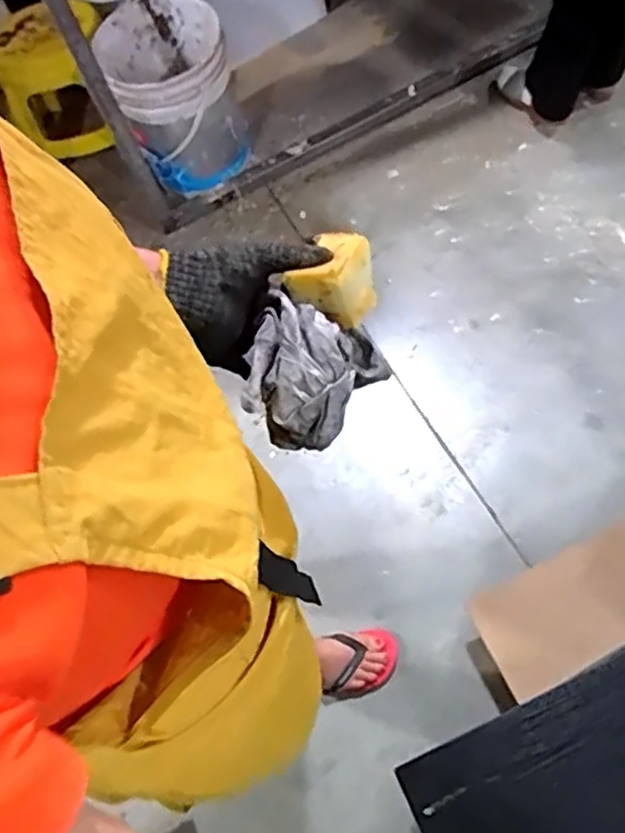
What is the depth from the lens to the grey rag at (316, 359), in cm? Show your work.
Edge pixels: (264, 309), (391, 376)
Physical size across the line of sight ≈ 10.9 cm
Size in pixels = √((391 - 264)² + (376 - 309)²) = 144 px
Focal length ≈ 680 px
Distance from the camera = focal length · physical size / size in pixels = 680 · 10.9 / 144 = 51.5 cm
